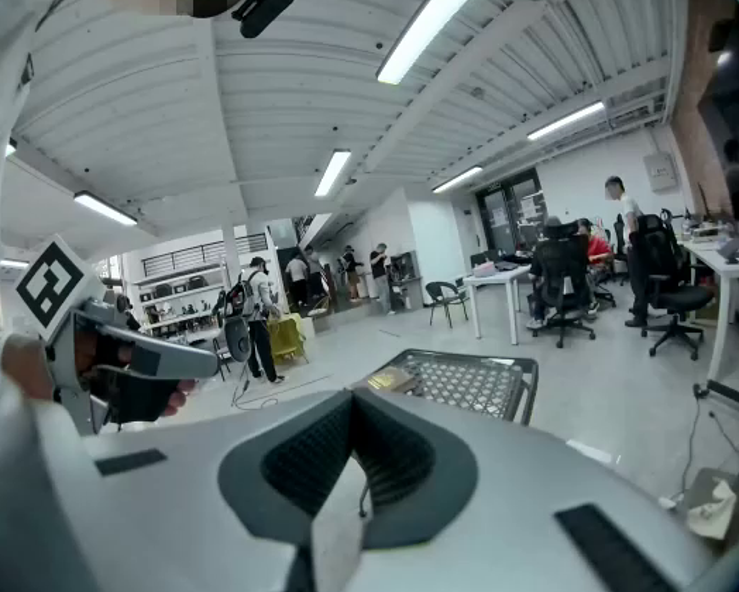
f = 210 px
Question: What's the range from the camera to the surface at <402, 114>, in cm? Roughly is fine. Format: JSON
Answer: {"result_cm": 202}

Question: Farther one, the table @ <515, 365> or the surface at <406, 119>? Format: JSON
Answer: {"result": "surface at <406, 119>"}

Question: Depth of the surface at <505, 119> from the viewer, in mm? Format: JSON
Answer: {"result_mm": 2260}

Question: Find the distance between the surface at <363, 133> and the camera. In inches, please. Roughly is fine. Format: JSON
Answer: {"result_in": 91}

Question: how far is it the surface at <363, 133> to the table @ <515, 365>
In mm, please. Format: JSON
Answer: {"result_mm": 2948}

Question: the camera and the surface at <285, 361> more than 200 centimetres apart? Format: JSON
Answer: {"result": true}

